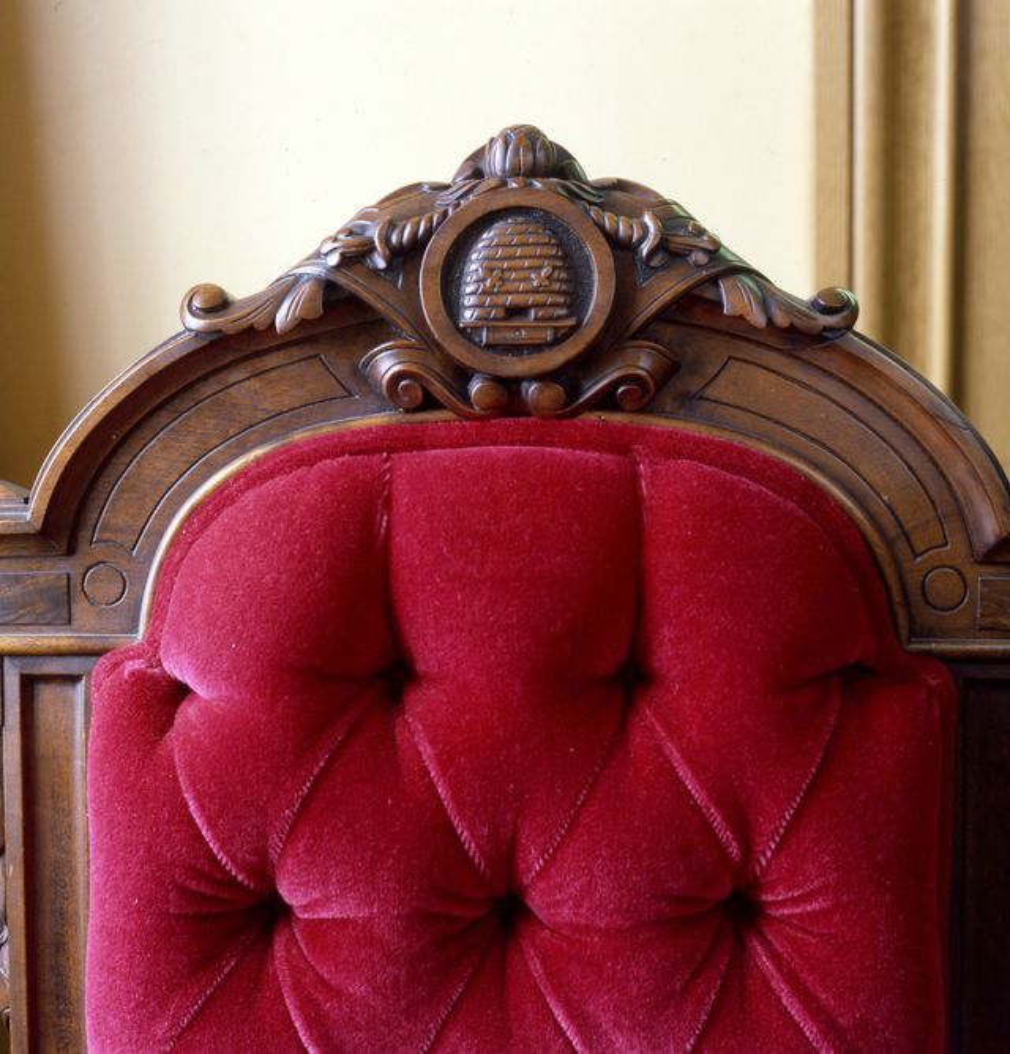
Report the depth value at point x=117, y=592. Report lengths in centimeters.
80.8 cm

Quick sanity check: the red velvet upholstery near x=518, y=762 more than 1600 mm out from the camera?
no

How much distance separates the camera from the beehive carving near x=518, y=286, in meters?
0.751 m

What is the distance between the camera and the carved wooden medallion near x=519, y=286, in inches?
29.6 in

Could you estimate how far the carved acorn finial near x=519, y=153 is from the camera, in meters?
0.764 m

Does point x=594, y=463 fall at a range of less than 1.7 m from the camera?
yes

